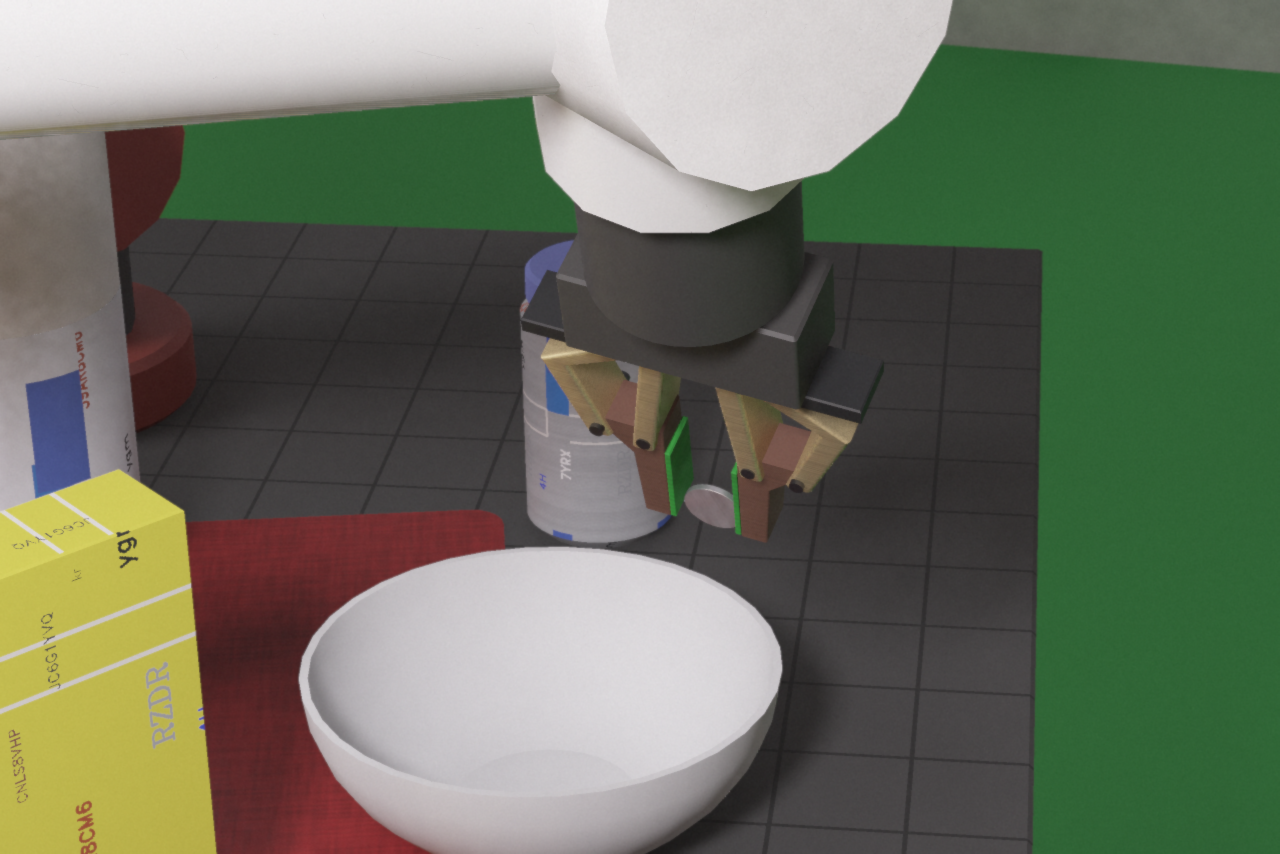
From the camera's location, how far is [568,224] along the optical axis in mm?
3954

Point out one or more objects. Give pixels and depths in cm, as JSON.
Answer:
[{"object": "coin", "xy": [711, 505], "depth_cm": 90.9}]

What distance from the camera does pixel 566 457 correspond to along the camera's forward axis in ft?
4.005

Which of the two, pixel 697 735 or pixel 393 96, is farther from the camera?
pixel 697 735

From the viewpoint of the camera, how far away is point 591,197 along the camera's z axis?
748mm

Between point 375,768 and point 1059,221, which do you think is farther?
point 1059,221

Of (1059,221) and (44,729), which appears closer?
(44,729)

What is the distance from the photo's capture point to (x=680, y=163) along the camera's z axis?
675 millimetres

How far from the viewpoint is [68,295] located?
1072 millimetres

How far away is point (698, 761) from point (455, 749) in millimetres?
140

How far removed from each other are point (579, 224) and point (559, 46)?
116 millimetres

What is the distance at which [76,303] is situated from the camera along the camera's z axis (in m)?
1.076

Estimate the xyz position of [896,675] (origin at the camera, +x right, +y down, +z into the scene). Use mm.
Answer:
(99, 96, 1149)

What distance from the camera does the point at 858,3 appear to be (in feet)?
2.248

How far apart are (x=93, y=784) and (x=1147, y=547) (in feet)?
7.667

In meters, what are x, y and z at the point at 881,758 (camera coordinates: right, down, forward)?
(0.089, 0.122, 1.097)

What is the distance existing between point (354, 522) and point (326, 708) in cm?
22.0

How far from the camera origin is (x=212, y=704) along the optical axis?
3.728 ft
